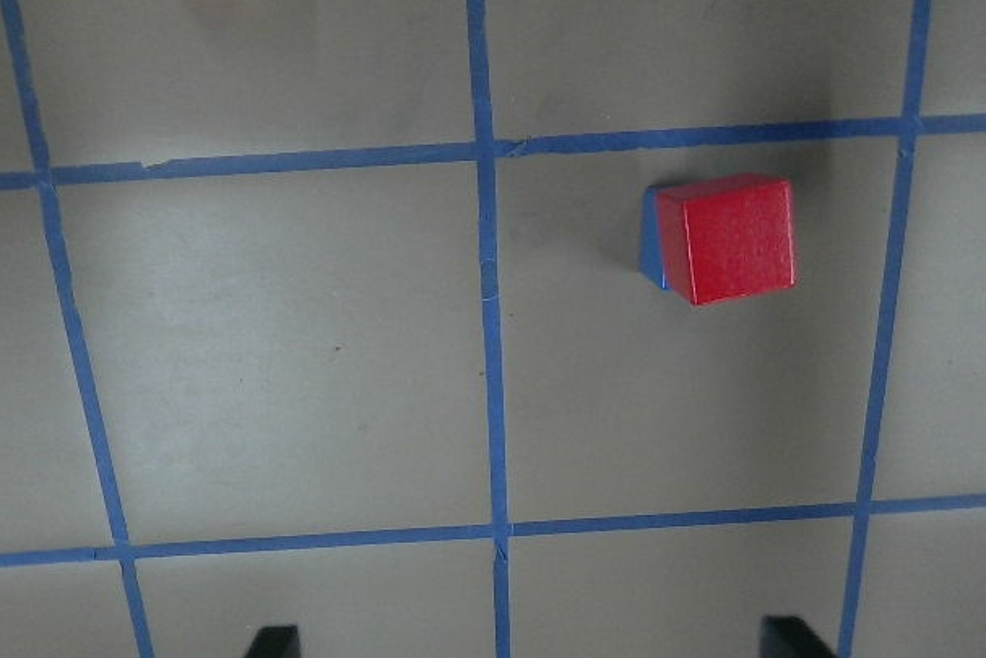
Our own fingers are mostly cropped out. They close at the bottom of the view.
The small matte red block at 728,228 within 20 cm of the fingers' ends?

No.

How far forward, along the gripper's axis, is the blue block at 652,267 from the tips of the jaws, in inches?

10.5 in.

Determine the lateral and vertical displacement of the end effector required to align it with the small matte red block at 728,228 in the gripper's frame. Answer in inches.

Move the gripper 4.1 in to the right and 3.9 in up.

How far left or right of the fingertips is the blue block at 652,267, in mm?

87 mm to the right or so.

